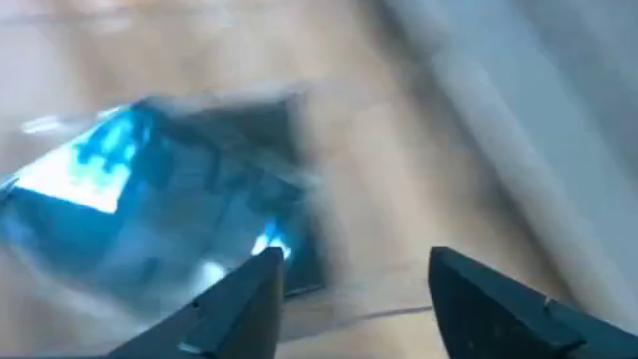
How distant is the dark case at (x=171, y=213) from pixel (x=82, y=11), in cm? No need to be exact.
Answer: 15 centimeters.
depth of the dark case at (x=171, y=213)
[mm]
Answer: 269 millimeters.
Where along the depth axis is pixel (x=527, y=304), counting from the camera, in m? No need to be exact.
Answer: 0.07 meters.
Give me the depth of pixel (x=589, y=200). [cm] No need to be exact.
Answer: 33 centimeters.
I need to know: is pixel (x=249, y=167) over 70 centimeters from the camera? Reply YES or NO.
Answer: NO.
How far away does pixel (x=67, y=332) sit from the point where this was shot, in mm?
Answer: 243 millimeters.
